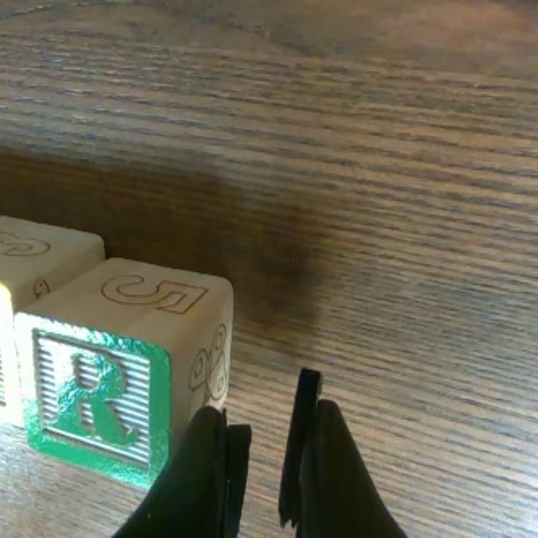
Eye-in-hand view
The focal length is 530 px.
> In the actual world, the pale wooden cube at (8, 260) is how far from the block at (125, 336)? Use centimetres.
3.2
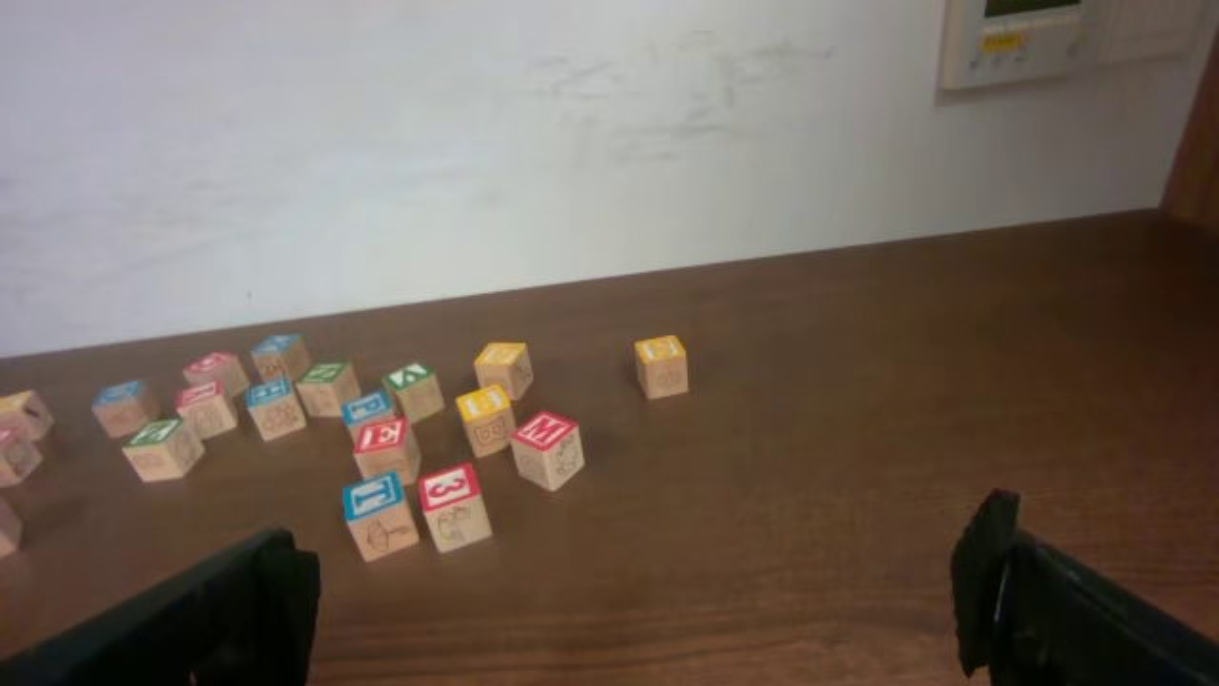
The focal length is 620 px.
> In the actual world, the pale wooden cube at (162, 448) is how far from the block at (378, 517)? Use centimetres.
19.9
